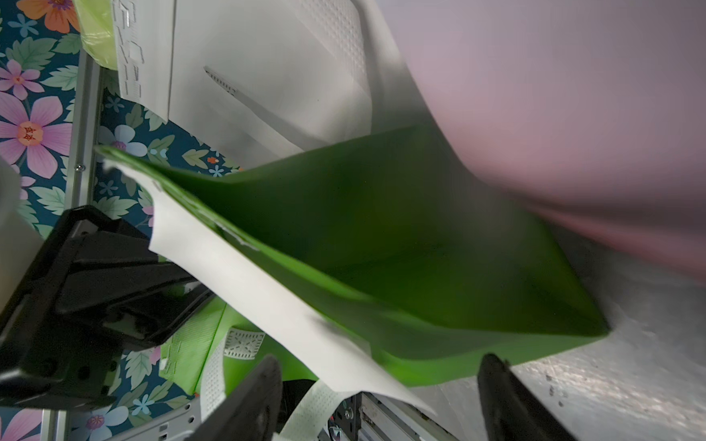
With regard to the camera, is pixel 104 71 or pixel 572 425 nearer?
pixel 572 425

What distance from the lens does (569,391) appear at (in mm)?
167

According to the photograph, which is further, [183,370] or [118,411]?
[118,411]

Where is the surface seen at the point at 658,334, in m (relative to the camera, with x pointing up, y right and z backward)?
(-0.057, 0.163, -0.133)

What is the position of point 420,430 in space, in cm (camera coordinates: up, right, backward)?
(-20.6, 7.2, -28.3)

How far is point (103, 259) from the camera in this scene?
0.525ft

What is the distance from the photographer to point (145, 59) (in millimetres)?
214

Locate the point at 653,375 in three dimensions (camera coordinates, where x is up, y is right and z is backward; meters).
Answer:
(-0.078, 0.162, -0.135)

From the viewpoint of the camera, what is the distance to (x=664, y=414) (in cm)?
13.1

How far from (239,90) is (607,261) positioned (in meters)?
0.264

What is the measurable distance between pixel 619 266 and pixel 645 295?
1.7 cm

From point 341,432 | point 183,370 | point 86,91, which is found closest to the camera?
point 183,370

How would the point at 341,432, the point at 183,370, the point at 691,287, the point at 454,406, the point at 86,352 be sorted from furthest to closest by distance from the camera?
the point at 341,432, the point at 454,406, the point at 183,370, the point at 86,352, the point at 691,287

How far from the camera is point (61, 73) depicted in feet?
1.806

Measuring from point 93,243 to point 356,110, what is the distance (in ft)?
0.553

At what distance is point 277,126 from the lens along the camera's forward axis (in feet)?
0.666

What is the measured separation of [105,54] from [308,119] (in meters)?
0.287

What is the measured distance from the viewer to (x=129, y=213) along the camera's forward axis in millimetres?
595

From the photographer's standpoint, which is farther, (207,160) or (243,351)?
(207,160)

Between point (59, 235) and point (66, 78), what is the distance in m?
0.600

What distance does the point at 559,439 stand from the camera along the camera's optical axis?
5.8 centimetres

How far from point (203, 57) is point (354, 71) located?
11.6 centimetres

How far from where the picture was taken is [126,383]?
0.583m
